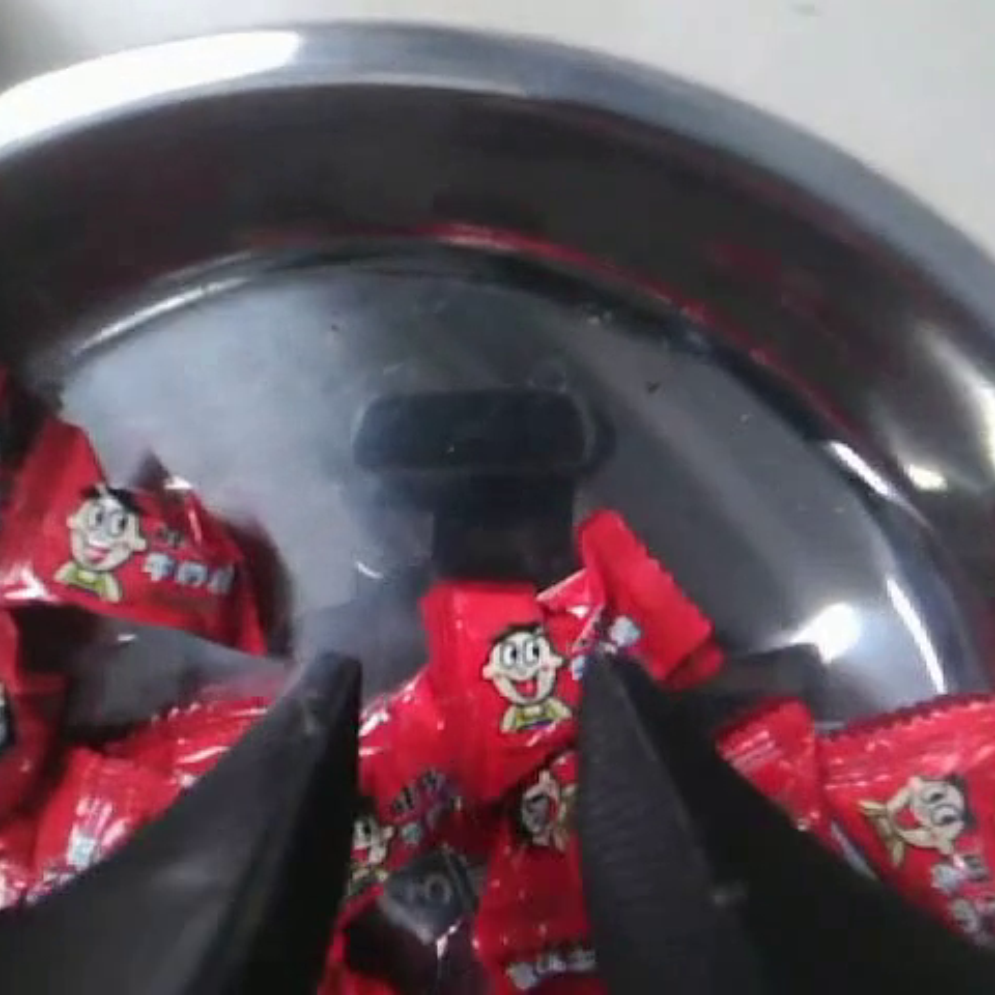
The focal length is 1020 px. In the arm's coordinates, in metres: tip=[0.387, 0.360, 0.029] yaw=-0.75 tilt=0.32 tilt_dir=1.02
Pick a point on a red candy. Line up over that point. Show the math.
Red candy: at (517, 664)
Going straight down, the gripper lands at: (484, 667)
Gap right in the image ≈ 0.005 m
Gap up in the image ≈ 0.001 m
Image right, in the arm's axes = (cos(yaw), sin(yaw)) = (cos(-0.75), sin(-0.75)) = (0.732, -0.682)
Image up, in the arm's axes = (-sin(yaw), cos(yaw)) = (0.682, 0.732)
Move = gap right × image right + gap up × image up = 0.005 × (0.732, -0.682) + 0.001 × (0.682, 0.732) = (0.004, -0.003) m
Target = tip + move = (0.387, 0.360) + (0.004, -0.003) = (0.391, 0.357) m
Distance to move = √(0.004² + (-0.003)²) = 0.005 m
Lined up to begin with (within 0.02 m)? 0.005 < 0.02, so yes
